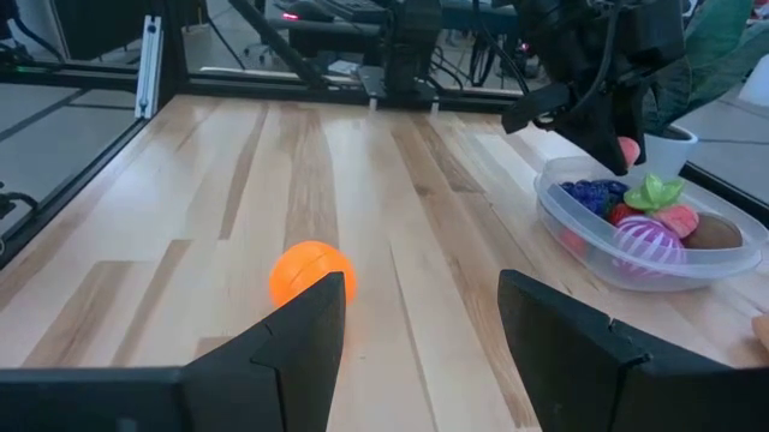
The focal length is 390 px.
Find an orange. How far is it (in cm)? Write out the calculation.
Position in the image: (310, 259)
Opposite edges: (270, 274), (354, 272)
Size in the image = sqrt((354 - 270)**2 + (274 - 272)**2) = 84 px
Real size ~ 5.0 cm
Distance = focal length * real size / size in the image = 390 * 5.0 / 84 = 23.2 cm
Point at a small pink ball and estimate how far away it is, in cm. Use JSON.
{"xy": [644, 239], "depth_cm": 30.0}
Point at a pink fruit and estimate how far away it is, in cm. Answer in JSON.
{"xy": [679, 217], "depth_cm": 31.4}
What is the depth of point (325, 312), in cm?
8.1
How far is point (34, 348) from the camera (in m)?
0.213
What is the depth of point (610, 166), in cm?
34.1
